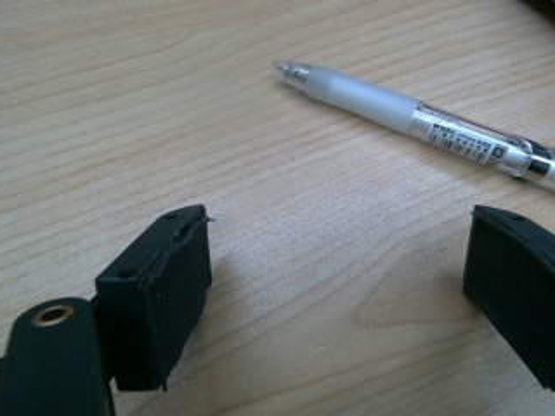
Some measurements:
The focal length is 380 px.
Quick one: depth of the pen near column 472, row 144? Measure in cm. 11.5 cm
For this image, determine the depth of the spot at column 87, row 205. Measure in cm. 12.0 cm
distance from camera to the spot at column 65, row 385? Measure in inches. 2.0 in
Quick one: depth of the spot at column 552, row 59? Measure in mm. 142 mm
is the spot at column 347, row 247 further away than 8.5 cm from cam yes
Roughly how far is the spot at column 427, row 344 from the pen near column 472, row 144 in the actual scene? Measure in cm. 6.3 cm
